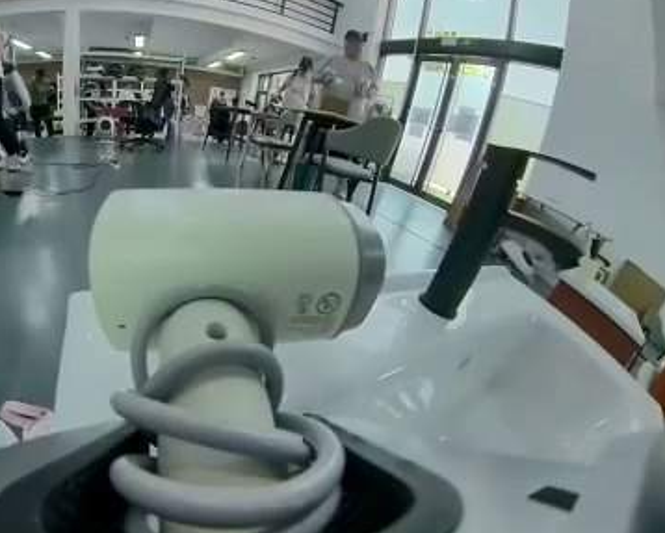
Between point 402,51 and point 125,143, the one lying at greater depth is point 402,51.
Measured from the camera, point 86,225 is 101 cm away.
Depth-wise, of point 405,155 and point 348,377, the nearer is point 348,377.
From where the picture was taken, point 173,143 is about 376 cm away.
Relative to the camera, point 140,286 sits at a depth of 9 cm.
